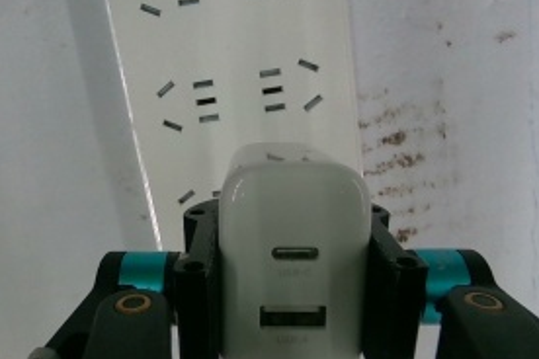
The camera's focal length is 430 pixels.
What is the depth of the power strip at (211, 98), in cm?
16.1
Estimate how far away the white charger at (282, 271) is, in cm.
8.8
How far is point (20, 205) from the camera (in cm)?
20.3
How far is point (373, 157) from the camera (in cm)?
19.0
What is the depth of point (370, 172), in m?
0.192
